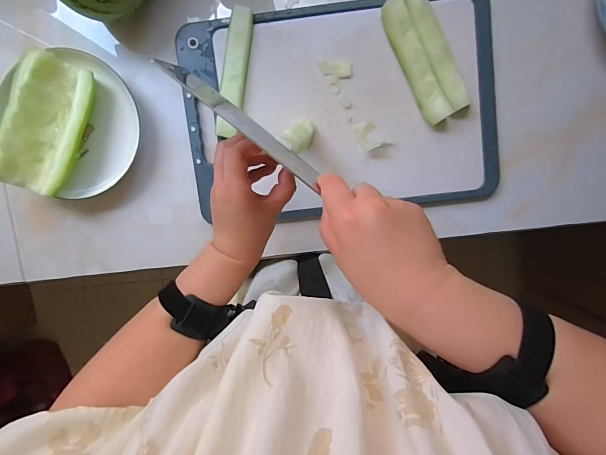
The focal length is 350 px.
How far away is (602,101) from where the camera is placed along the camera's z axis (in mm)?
498

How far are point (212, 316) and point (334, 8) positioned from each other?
0.423 m

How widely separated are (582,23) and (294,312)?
1.807 ft

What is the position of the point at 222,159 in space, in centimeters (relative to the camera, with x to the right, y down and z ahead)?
(-7.5, -6.3, 33.1)

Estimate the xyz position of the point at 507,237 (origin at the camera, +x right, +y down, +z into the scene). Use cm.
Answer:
(69.8, 3.5, 119.5)

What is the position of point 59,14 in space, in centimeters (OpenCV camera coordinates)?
(-35.1, -30.7, 51.6)

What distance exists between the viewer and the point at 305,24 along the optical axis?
1.585ft

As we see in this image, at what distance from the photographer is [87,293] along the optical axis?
1.386 metres

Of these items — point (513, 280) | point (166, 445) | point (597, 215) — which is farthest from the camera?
point (513, 280)

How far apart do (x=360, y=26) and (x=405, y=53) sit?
0.235ft

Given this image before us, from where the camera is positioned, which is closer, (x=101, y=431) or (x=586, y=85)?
(x=101, y=431)

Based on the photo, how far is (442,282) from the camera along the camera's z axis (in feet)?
0.791

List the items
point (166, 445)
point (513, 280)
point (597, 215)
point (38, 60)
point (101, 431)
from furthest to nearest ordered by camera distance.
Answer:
point (513, 280) → point (597, 215) → point (38, 60) → point (101, 431) → point (166, 445)

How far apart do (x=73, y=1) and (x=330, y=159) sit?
359mm

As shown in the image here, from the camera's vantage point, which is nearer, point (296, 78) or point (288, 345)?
point (288, 345)

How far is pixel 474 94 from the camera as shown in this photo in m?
0.486

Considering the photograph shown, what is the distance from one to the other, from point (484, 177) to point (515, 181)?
5.6 cm

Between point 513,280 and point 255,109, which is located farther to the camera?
point 513,280

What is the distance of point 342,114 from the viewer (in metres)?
0.497

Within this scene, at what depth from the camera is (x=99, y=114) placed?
0.510 m

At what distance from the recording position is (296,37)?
486 mm

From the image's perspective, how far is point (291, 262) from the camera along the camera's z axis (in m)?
0.536

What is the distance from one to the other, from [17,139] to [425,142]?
0.545 metres
